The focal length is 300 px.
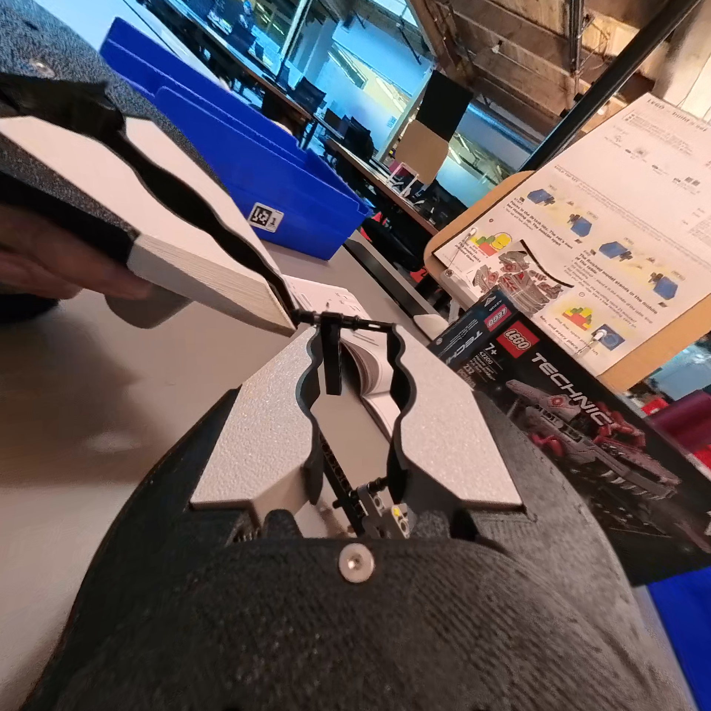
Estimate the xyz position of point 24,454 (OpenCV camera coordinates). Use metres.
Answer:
(-0.136, 0.041, 0.123)

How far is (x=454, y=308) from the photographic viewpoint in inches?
21.00

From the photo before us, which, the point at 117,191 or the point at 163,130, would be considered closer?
the point at 117,191

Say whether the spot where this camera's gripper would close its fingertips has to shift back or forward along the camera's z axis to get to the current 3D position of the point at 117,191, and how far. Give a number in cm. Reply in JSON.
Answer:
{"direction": "back", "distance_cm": 5.8}

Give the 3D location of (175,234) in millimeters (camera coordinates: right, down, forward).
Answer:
(-62, -42, 102)

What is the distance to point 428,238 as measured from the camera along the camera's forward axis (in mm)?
1946

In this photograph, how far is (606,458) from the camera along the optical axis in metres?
0.285

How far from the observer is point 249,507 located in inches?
2.46

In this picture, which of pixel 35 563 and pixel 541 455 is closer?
pixel 541 455

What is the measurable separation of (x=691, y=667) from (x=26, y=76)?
0.594 metres

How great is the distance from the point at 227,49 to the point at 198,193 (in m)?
3.677

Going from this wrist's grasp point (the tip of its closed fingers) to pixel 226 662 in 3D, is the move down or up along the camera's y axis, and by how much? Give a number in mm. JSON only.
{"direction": "down", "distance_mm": 55}

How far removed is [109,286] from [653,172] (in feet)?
2.182

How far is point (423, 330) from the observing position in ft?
1.720

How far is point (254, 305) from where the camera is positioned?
0.121 meters

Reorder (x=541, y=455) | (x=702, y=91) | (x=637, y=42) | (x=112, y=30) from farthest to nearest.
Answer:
(x=702, y=91) → (x=637, y=42) → (x=112, y=30) → (x=541, y=455)

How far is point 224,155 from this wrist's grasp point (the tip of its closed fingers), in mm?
266

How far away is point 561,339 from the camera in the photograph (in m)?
0.403

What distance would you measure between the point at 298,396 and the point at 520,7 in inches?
272.31

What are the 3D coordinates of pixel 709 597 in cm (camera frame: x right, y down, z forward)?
(36.2, 24.8, 30.5)

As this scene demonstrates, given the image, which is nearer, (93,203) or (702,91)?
(93,203)

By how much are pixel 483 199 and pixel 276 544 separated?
1.875 feet

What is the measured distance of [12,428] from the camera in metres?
0.126

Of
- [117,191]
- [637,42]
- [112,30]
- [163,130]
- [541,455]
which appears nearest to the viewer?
[541,455]

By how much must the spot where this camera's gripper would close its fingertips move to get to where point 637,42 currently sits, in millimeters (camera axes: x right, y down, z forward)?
(585, -636, 466)

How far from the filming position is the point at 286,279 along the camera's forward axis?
1.190ft

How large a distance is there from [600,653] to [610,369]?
0.455 meters
